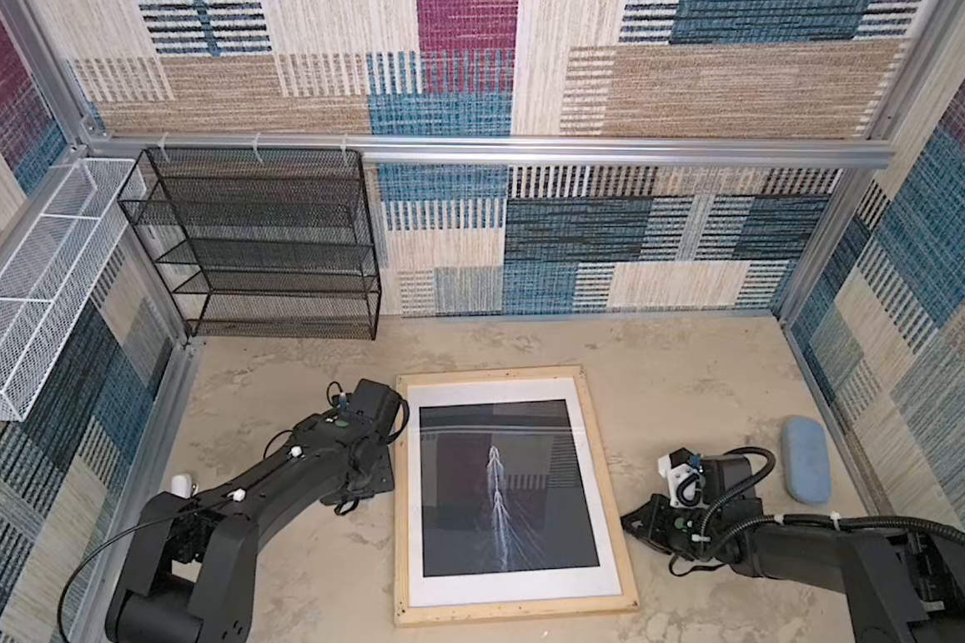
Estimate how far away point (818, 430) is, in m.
1.041
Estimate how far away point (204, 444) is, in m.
1.058
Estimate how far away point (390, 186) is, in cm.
105.6
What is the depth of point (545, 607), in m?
0.867
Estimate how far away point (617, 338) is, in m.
1.209
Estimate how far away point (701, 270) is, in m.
1.209
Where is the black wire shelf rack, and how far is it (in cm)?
(248, 242), 112.8 cm
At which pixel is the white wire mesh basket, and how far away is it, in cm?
(0, 366), 71.5 cm
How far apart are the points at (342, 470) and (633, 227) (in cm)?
73.7
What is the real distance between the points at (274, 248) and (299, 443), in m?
0.612
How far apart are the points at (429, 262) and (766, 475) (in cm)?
68.0
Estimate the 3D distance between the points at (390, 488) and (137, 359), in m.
0.578
